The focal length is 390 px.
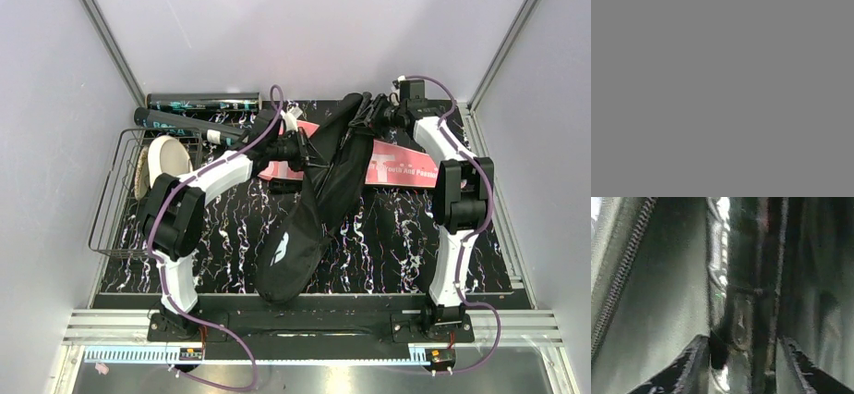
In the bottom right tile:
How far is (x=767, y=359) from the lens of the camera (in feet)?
0.436

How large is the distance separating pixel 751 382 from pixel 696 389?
0.148 feet

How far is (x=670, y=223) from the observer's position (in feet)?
0.412

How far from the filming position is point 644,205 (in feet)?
0.383

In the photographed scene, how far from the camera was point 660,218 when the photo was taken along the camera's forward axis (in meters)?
0.123

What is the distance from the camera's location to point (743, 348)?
0.126 m

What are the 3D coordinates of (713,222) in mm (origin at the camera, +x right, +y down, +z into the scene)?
(-2, -20, 108)

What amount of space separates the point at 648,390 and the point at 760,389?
2.18 inches

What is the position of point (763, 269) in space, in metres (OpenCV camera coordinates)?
(0.012, -0.007, 0.112)

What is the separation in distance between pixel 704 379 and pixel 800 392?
0.025 meters

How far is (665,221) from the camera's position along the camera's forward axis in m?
0.124

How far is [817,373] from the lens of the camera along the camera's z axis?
0.100m

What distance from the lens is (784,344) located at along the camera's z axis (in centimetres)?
12.9

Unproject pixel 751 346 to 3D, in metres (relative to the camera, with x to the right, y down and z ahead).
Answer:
(0.010, 0.017, 0.126)

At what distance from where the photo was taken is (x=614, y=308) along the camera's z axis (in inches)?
5.40
